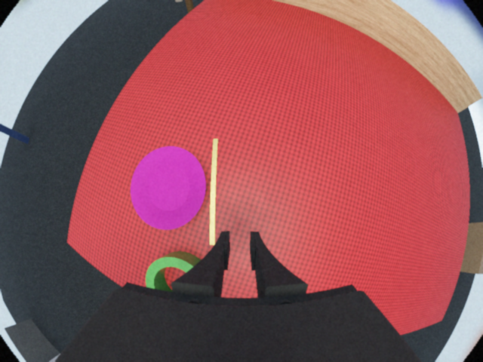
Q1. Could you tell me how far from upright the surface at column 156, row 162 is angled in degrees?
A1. 63

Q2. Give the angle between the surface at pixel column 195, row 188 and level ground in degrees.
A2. 27

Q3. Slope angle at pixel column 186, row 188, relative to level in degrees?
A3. 2

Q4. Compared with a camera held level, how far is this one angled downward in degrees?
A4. 80

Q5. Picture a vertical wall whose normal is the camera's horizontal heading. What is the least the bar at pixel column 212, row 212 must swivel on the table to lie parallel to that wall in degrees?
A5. 89

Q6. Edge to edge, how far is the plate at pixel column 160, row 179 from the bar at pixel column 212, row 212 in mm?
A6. 16

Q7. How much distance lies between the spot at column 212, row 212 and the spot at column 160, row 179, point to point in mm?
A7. 119

